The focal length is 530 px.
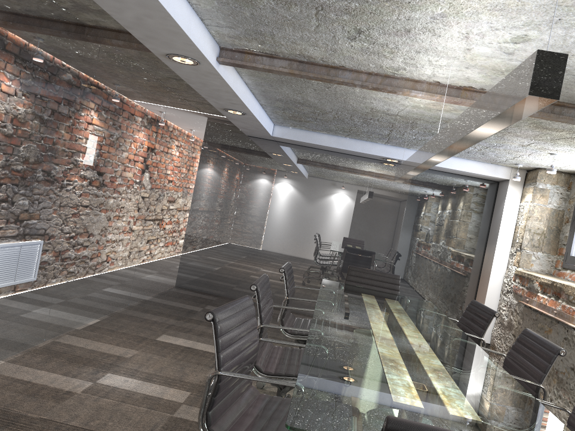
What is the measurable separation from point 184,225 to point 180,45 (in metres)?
3.78

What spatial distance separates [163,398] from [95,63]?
226 cm

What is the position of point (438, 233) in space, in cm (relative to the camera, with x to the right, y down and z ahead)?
(179, 21, 629)

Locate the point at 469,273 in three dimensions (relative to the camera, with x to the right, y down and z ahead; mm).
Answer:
(2138, 679, 6251)

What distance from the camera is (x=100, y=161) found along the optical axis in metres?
3.98

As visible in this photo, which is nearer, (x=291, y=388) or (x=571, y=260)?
(x=291, y=388)

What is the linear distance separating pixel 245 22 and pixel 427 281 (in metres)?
4.39

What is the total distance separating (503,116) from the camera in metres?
1.53

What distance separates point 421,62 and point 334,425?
2.09m

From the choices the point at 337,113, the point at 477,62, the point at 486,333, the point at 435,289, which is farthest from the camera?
the point at 435,289

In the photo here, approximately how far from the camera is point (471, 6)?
206cm

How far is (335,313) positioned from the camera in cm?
299

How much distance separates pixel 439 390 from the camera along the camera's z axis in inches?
75.0

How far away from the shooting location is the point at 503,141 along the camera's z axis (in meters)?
4.53

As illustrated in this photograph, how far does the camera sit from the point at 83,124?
3.63 meters

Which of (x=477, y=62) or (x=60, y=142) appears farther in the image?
(x=60, y=142)

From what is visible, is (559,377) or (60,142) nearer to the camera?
(60,142)

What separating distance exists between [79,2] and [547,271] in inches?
194

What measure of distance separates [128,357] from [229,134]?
11.5ft

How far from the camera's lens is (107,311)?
4.67 meters

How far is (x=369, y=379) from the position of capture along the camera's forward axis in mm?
1862

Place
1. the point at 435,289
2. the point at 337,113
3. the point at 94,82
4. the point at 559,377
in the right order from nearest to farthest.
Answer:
the point at 94,82, the point at 559,377, the point at 337,113, the point at 435,289

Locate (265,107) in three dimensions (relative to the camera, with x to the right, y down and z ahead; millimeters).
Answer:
(-214, -1045, 5128)
